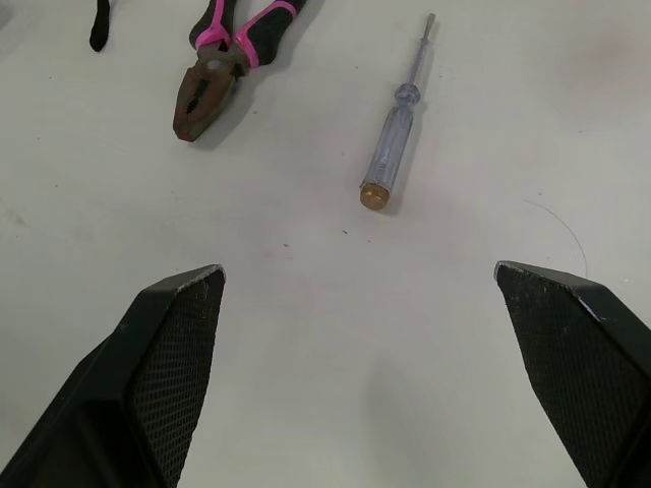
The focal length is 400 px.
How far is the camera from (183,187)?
0.631 feet

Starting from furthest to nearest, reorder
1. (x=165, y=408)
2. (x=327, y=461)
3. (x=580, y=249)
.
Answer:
(x=580, y=249) → (x=327, y=461) → (x=165, y=408)

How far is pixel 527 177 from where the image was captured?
0.184m

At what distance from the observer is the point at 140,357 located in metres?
0.061

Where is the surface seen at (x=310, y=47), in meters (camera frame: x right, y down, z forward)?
(-0.010, -0.110, 0.222)

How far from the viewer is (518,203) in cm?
17.9

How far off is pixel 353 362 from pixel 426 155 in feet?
0.337

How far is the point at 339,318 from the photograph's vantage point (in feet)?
0.539

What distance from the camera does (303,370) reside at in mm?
155

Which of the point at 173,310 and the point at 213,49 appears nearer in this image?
the point at 173,310

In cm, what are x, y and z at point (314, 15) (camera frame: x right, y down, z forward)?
(-0.8, -13.3, 23.1)

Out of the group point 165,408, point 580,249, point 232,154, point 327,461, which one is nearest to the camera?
point 165,408

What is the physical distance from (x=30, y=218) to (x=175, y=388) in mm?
174

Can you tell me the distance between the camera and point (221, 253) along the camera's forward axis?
0.584ft

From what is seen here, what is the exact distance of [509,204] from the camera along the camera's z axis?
17.9cm

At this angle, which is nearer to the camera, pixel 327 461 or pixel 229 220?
pixel 327 461

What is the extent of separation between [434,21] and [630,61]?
0.338ft

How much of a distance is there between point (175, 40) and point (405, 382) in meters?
0.221

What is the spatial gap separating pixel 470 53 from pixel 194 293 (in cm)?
20.2

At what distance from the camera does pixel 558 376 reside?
0.249 ft

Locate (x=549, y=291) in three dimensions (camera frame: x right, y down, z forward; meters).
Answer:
(0.044, 0.009, 0.080)

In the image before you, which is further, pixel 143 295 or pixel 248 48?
pixel 248 48

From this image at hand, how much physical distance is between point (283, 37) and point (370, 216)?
0.123 m
